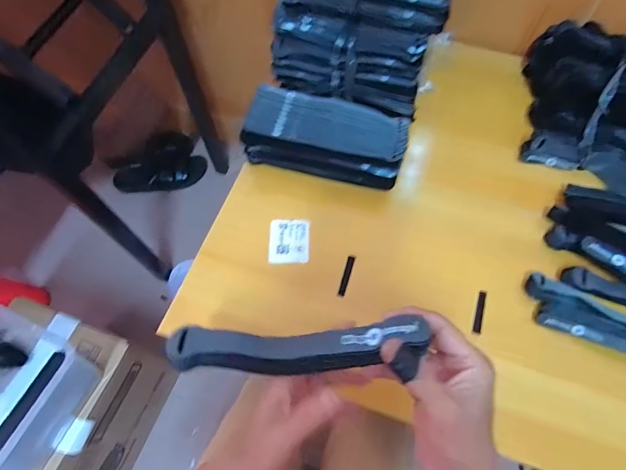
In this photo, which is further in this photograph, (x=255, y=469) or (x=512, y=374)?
(x=512, y=374)

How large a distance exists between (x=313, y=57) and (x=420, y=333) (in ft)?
1.363

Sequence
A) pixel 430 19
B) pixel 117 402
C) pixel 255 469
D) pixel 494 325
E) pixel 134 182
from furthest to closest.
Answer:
1. pixel 134 182
2. pixel 117 402
3. pixel 494 325
4. pixel 430 19
5. pixel 255 469

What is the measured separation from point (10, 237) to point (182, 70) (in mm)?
692

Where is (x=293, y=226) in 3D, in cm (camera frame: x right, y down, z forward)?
(-2.4, -1.1, 49.1)

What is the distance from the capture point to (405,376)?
0.239 m

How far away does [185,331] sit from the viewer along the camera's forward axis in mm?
296

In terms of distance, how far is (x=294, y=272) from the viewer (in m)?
0.531

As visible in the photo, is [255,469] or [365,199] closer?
[255,469]

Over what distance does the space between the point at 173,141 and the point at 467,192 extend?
82.9cm

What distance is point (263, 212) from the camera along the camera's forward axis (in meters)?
0.521

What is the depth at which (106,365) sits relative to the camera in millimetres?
627

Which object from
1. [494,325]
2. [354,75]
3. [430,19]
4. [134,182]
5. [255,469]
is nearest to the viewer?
[255,469]

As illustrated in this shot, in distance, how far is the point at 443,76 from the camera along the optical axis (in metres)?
0.674

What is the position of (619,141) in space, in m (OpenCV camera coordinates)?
(0.402, -0.122, 0.484)

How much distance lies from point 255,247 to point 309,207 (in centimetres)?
9.7

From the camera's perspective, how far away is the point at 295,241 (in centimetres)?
48.2

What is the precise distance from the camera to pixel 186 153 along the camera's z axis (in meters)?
1.162

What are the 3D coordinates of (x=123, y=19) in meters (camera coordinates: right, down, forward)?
(-0.309, -0.352, 0.627)

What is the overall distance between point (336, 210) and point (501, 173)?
31.6cm

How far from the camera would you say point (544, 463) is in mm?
497

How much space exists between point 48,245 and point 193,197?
0.396 metres

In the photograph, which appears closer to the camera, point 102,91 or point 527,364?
point 527,364
